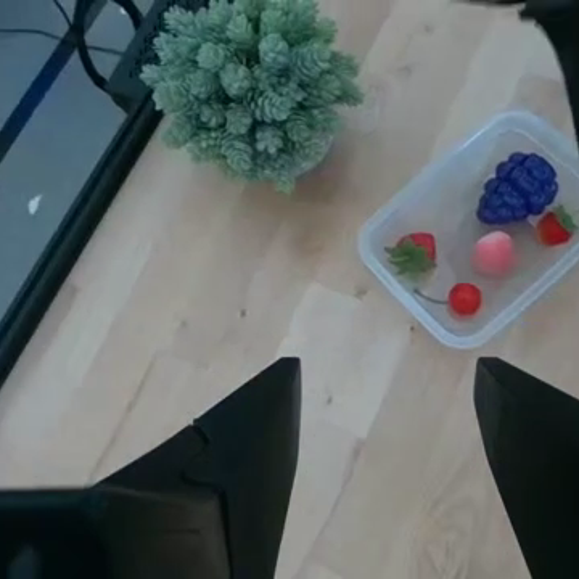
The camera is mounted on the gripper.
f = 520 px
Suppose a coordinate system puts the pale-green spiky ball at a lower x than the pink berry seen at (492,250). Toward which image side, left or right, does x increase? right
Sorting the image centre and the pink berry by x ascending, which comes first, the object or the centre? the centre
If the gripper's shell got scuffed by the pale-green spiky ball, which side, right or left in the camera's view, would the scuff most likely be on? left
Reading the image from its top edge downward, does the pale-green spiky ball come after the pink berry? no
